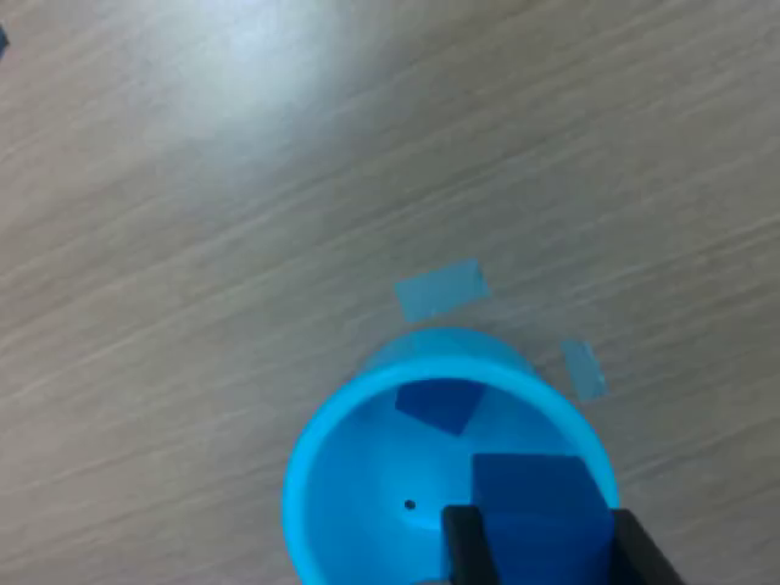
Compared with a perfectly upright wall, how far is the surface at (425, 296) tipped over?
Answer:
Approx. 90 deg
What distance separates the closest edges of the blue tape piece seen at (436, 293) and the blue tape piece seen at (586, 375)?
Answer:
Approx. 34 mm
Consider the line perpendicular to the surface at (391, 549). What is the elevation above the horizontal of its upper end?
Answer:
Approx. 3 deg
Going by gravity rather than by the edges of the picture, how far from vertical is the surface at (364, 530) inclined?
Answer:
Approx. 7 deg
